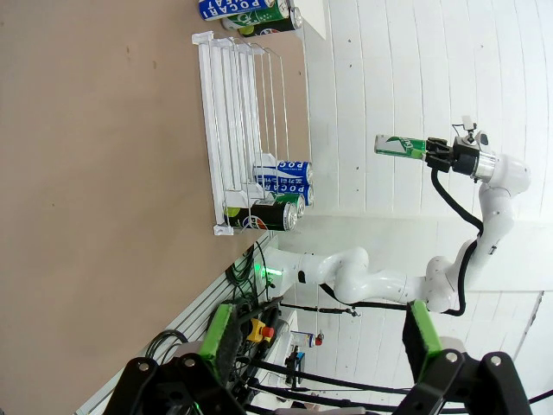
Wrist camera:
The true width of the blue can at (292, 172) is 5 centimeters.
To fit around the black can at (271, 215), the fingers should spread 5 centimeters.
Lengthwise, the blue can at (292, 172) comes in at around 14 centimeters.
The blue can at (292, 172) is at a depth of 70 centimeters.
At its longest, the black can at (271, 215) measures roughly 14 centimeters.
